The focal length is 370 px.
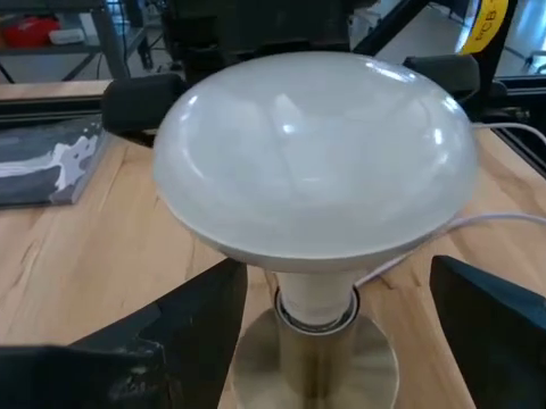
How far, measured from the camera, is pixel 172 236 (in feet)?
1.080

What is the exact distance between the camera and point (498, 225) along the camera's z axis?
315 mm

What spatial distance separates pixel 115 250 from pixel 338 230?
0.284 metres

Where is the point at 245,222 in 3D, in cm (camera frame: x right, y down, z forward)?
(-0.6, 0.4, 8.1)

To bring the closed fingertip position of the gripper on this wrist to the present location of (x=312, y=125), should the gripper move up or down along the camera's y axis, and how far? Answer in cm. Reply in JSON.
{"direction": "up", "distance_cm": 3.9}

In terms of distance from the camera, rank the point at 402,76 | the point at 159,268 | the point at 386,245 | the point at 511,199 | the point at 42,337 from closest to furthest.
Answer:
1. the point at 386,245
2. the point at 402,76
3. the point at 42,337
4. the point at 159,268
5. the point at 511,199

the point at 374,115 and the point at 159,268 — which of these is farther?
the point at 159,268

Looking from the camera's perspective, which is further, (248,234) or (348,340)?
(348,340)

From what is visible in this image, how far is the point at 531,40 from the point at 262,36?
3.536m

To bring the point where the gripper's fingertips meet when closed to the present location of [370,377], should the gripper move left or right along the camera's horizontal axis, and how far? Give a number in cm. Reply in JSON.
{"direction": "right", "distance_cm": 3.8}

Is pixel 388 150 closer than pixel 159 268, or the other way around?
pixel 388 150

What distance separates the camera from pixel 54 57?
7.822ft

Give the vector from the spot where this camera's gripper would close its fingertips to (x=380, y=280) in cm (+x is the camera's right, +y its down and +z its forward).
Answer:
(6.2, 3.8, 17.0)

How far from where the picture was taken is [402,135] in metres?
0.085

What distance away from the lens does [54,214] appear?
363 mm

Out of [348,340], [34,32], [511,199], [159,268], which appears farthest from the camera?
[34,32]

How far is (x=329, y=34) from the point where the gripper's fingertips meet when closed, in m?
0.081

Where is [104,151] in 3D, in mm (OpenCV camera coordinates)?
(-192, -61, 445)

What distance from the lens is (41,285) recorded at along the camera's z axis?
0.296 m

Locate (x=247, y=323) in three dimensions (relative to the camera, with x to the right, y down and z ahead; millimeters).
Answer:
(-17, 82, 257)

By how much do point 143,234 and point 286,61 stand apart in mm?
262

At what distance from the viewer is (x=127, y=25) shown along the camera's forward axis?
2155 mm

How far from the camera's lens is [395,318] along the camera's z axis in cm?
25.1

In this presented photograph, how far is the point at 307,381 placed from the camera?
196 millimetres

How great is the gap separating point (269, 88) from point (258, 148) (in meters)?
0.022

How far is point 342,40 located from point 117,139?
406 mm
